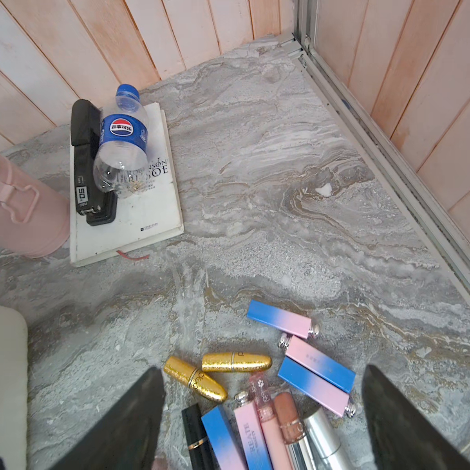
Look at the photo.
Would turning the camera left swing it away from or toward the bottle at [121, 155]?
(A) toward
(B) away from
A
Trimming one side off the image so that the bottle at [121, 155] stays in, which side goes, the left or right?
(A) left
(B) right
B
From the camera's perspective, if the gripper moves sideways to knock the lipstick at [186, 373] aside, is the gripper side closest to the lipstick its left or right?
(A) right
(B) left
B
